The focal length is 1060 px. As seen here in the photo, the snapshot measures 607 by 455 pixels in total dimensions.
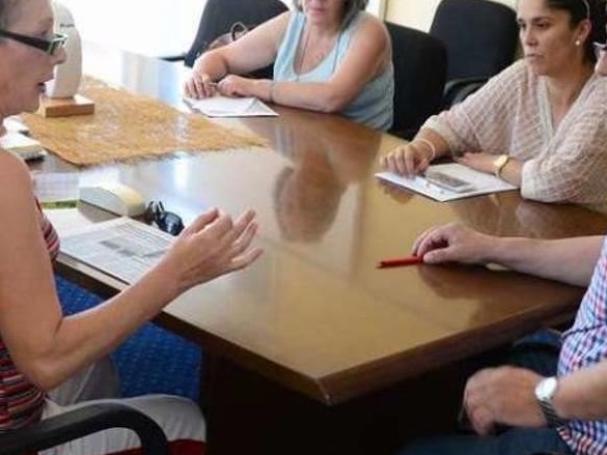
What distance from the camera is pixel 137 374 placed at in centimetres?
282

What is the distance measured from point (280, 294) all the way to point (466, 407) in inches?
12.0

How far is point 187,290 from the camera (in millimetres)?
1456

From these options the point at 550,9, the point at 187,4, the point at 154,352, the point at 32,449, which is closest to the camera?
the point at 32,449

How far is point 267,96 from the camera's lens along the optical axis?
2894 millimetres

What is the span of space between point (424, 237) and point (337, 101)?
3.86ft

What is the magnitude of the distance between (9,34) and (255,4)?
250cm

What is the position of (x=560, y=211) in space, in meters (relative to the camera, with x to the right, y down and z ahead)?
(0.50, -0.03, 2.11)

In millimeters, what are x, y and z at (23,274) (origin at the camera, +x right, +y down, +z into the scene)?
(-341, 57, 1268)

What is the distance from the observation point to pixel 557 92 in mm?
2391

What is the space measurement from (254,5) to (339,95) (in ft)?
3.54

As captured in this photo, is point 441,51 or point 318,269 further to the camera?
point 441,51

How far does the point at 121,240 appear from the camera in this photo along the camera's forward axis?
1.71 metres

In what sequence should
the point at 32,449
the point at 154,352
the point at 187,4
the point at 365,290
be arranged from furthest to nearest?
1. the point at 187,4
2. the point at 154,352
3. the point at 365,290
4. the point at 32,449

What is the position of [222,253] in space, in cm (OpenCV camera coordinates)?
(-11, 4, 144)

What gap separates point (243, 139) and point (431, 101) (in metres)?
1.09

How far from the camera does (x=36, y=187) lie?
1.93 metres

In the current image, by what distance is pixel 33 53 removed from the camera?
142 centimetres

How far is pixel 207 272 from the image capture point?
1437 millimetres

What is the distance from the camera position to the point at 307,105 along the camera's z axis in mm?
2861

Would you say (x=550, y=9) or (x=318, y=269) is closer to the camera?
(x=318, y=269)

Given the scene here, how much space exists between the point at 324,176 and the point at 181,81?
968 mm

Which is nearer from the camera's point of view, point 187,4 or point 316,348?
point 316,348
